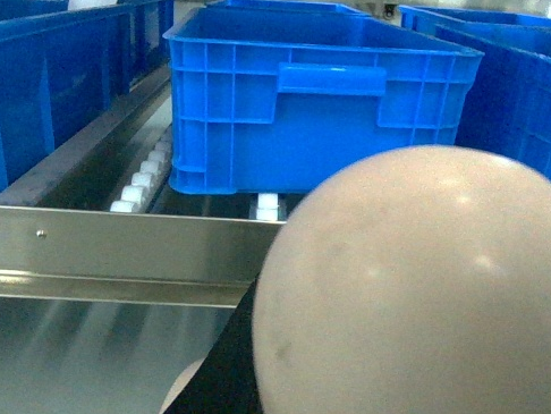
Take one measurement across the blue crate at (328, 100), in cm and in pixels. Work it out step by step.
Real size ≈ 30.0 cm
Edge pixels: (174, 100), (463, 100)
Apparent size = 463 − 174 = 289 px
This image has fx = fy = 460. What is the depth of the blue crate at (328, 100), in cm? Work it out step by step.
Distance = focal length × real size ÷ apparent size = 460 × 30.0 ÷ 289 = 47.8 cm
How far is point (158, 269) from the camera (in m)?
0.44
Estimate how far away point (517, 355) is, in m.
0.06
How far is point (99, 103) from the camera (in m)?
0.69
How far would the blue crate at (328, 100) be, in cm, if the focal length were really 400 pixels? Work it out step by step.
Distance = focal length × real size ÷ apparent size = 400 × 30.0 ÷ 289 = 41.5 cm
